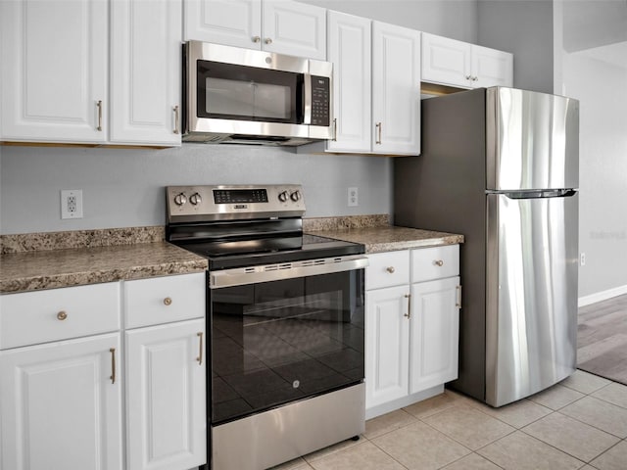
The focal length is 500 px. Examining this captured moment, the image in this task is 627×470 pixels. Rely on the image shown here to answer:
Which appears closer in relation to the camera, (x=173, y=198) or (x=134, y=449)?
(x=134, y=449)

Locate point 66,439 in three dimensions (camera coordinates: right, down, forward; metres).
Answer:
(-0.80, 0.66, 1.61)

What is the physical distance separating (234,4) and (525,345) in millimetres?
2204

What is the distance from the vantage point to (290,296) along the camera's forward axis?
2010mm

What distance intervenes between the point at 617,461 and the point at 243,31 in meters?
2.44

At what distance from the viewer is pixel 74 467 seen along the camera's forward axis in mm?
1640

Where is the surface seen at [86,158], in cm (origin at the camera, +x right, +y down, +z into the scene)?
(-99, -33, 216)

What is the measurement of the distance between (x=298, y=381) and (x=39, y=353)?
98cm

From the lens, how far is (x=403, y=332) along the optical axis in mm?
2453

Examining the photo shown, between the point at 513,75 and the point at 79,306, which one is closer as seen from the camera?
the point at 79,306

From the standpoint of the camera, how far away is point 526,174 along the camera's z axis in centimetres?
255

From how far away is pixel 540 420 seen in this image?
2451 millimetres

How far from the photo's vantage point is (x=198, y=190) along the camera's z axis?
7.73ft

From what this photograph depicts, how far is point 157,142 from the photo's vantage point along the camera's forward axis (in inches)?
79.5

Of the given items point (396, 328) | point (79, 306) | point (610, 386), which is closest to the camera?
point (79, 306)

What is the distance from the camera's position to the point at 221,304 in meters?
1.84

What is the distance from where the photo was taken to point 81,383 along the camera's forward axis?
1.63 metres

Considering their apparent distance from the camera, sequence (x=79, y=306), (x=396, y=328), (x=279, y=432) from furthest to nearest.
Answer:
(x=396, y=328) → (x=279, y=432) → (x=79, y=306)

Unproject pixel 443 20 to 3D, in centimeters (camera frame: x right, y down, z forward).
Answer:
(87, -144, 333)

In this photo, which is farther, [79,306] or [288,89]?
[288,89]

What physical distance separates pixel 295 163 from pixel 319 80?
0.53 metres

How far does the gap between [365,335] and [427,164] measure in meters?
1.09

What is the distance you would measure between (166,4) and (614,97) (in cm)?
464
